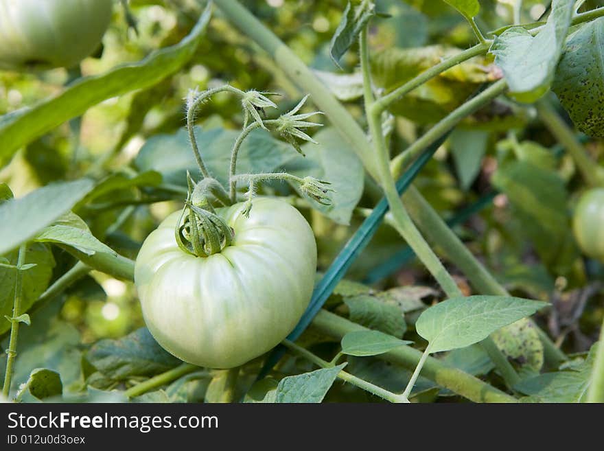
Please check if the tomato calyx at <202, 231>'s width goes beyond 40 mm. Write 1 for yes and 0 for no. 0
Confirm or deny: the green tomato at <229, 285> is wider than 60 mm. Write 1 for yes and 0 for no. 1
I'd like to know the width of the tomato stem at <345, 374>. 4 mm
